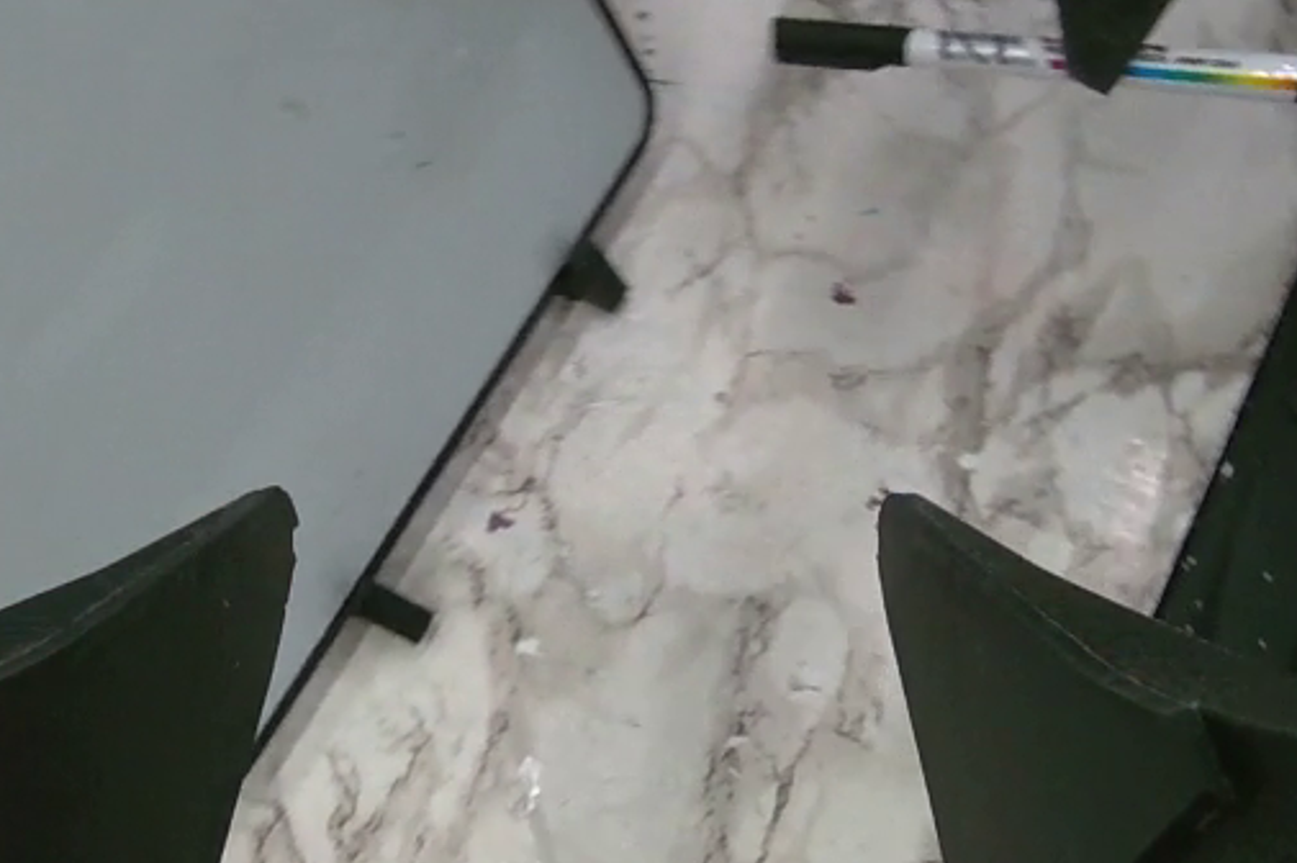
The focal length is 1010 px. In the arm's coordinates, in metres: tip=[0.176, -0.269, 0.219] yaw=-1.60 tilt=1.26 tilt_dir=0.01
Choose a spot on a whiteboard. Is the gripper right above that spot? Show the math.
Whiteboard: at (201, 183)
Spot straight below the gripper: (687, 675)
Offset right in the picture ≈ -0.111 m
Offset up in the picture ≈ 0.107 m
Picture right, in the arm's axes = (cos(yaw), sin(yaw)) = (cos(-1.60), sin(-1.60)) = (-0.029, -1.000)
Picture up, in the arm's axes = (-sin(yaw), cos(yaw)) = (1.000, -0.029)
Move = offset right · picture right + offset up · picture up = -0.111 · (-0.029, -1.000) + 0.107 · (1.000, -0.029) = (0.110, 0.108) m
Goal = tip + move = (0.176, -0.269) + (0.110, 0.108) = (0.286, -0.161) m
Length of the move = √(0.110² + 0.108²) = 0.154 m
Lined up (within 0.02 m)? 0.154 ≥ 0.02, so no
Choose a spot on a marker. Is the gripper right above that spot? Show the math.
Marker: at (835, 44)
Spot straight below the gripper: (687, 675)
Offset right in the picture ≈ 0.053 m
Offset up in the picture ≈ 0.156 m
Picture right, in the arm's axes = (cos(yaw), sin(yaw)) = (cos(-1.60), sin(-1.60)) = (-0.029, -1.000)
Picture up, in the arm's axes = (-sin(yaw), cos(yaw)) = (1.000, -0.029)
Move = offset right · picture right + offset up · picture up = 0.053 · (-0.029, -1.000) + 0.156 · (1.000, -0.029) = (0.154, -0.058) m
Goal = tip + move = (0.176, -0.269) + (0.154, -0.058) = (0.330, -0.327) m
Length of the move = √(0.154² + (-0.058)²) = 0.165 m
Lined up (within 0.02 m)? 0.165 ≥ 0.02, so no
